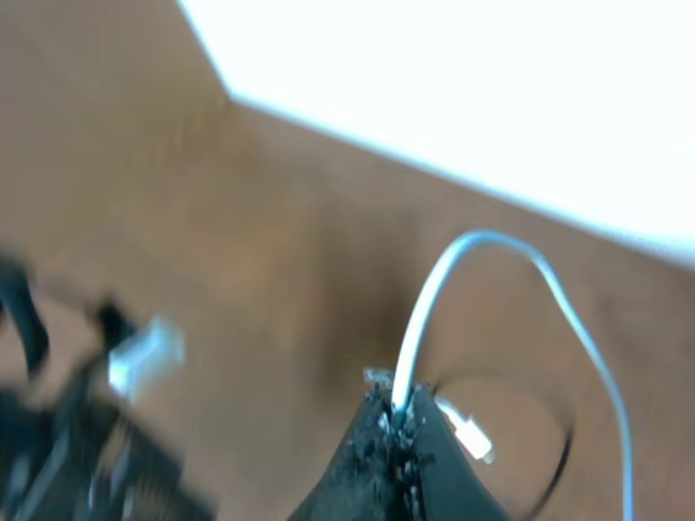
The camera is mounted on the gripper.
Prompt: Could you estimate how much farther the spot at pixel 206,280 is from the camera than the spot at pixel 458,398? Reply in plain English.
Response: The spot at pixel 206,280 is 20.5 centimeters farther back.

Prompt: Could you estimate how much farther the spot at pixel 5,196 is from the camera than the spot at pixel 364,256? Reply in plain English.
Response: The spot at pixel 5,196 is 10.5 centimeters farther back.

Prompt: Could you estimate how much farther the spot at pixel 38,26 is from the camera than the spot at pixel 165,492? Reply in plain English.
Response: The spot at pixel 38,26 is 47.1 centimeters farther back.

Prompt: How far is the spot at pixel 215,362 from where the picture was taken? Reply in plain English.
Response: Roughly 64.9 centimeters.

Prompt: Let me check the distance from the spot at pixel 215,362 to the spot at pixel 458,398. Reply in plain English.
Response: The distance is about 32.7 centimeters.

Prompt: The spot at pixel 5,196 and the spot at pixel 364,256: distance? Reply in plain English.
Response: That's roughly 57.9 centimeters.

